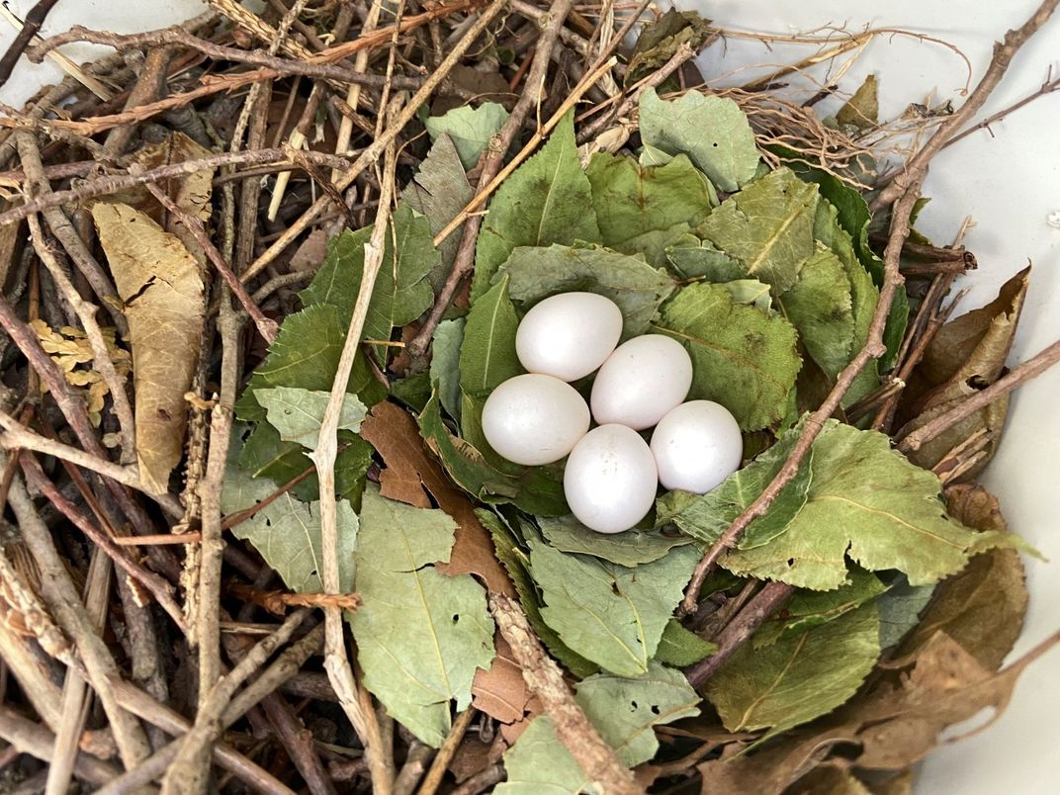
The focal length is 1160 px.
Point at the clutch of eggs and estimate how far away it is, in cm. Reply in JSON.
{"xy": [616, 409], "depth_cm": 24.2}
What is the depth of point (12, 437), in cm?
21.0
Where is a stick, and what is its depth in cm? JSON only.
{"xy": [740, 630], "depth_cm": 22.3}
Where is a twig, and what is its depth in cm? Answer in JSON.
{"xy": [92, 338], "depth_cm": 22.0}
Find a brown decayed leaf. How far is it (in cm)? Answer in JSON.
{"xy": [156, 329], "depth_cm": 22.7}
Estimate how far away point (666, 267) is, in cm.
25.3
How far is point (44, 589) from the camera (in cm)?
20.6
